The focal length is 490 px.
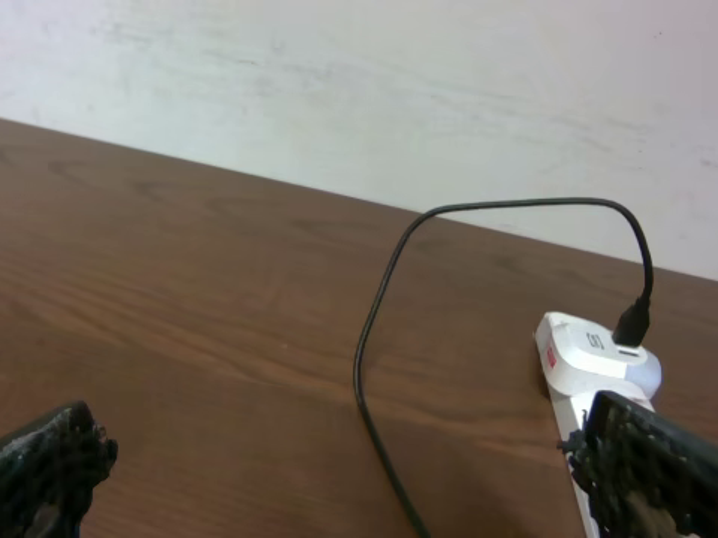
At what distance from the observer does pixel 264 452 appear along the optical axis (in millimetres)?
277

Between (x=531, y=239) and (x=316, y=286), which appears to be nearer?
(x=316, y=286)

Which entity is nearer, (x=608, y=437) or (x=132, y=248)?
(x=608, y=437)

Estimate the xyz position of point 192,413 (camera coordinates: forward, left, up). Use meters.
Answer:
(0.292, 0.102, -0.088)

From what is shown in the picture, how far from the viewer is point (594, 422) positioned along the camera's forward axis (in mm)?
92

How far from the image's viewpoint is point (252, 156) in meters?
0.61

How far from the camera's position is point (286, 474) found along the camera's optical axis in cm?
26.8

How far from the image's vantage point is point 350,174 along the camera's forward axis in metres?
0.60

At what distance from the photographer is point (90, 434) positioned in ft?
0.27

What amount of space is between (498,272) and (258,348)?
270mm

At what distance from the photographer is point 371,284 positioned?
0.44 meters

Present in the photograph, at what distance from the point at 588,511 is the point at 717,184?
0.42 m

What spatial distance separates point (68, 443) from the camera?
0.255 ft

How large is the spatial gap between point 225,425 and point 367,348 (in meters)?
0.12

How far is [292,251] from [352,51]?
0.775ft

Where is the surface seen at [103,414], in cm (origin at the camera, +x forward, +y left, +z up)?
(27.9, 15.2, -8.7)

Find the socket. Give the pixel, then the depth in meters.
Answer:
(588, 354), 0.331 meters

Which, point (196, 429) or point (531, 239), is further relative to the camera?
point (531, 239)
